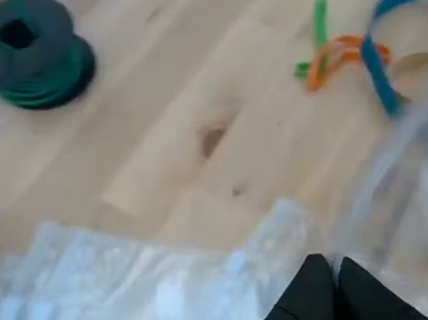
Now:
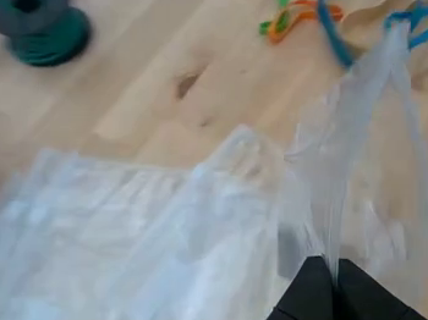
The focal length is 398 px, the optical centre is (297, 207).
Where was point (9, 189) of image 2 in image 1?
[1, 277]
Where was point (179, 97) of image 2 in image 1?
[204, 155]
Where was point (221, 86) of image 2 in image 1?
[255, 142]
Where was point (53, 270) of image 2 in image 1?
out of view
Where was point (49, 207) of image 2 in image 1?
[53, 301]
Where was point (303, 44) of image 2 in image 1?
[348, 92]
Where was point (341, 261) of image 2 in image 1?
on the gripper
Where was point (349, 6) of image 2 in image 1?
[396, 47]
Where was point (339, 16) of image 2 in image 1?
[387, 59]
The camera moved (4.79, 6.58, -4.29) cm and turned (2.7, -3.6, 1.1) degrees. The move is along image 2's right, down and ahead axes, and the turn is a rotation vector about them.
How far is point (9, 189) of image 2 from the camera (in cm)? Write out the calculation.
Same point in image 1: (1, 277)
Lens distortion: too large to triangulate
Depth ≈ 27.4 cm
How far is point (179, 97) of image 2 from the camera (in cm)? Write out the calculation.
Same point in image 1: (204, 155)
Lens distortion: small
Without the rotation = (204, 155) rotated by (-2.7, 3.6, -1.1) degrees = (230, 176)
Shift in y = 176 - 97 = 79 px
Pixels from centre = 176 - 207 = -31 px
Depth = (focal length × move down - pixels from centre × move ahead) / shift = (398 × 6.58 - (-31) × (-4.29)) / 79 = (2618.84 - 132.99) / 79 = 2485.85 / 79 = 31.5 cm
